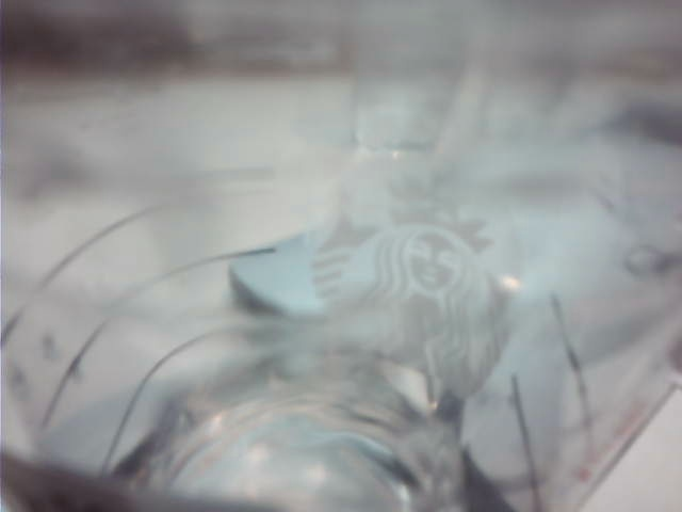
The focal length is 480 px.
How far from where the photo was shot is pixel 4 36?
302 mm

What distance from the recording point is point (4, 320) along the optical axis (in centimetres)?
18.6

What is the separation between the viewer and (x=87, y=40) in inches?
13.23
